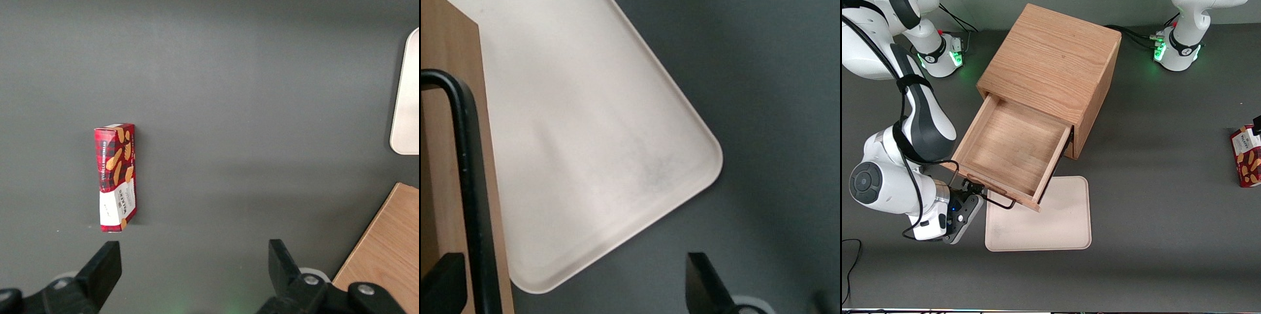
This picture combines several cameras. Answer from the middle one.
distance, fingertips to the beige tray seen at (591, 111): 10.8in
